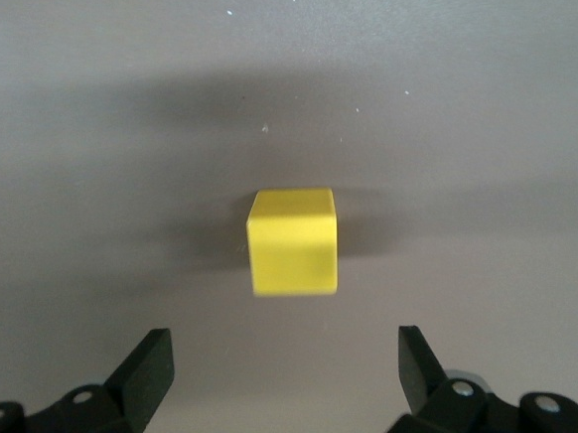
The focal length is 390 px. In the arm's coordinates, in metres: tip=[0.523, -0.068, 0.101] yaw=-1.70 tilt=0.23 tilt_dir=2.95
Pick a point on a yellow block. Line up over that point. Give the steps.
Yellow block: pixel (292, 223)
Spot straight below the gripper: (292, 265)
Gap right in the image ≈ 0.001 m
Gap up in the image ≈ 0.025 m
Image right, in the arm's axes = (cos(yaw), sin(yaw)) = (cos(-1.70), sin(-1.70)) = (-0.129, -0.992)
Image up, in the arm's axes = (-sin(yaw), cos(yaw)) = (0.992, -0.129)
Move = gap right * image right + gap up * image up = 0.001 * (-0.129, -0.992) + 0.025 * (0.992, -0.129) = (0.025, -0.004) m
Target = tip + move = (0.523, -0.068) + (0.025, -0.004) = (0.548, -0.072) m
Length of the move = sqrt(0.025^2 + (-0.004)^2) = 0.025 m
Lined up to begin with (within 0.02 m)? 0.025 >= 0.02, so no
